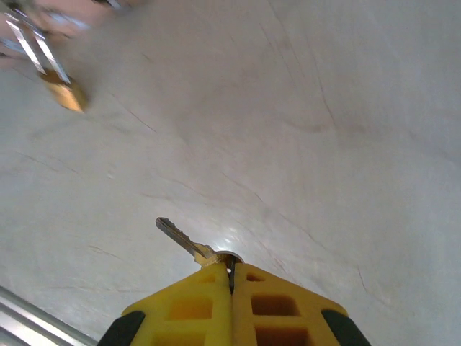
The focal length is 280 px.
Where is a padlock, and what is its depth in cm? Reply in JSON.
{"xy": [68, 94], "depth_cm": 20.7}
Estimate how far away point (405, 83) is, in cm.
15.2
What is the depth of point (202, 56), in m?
0.19
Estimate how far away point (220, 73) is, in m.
0.18
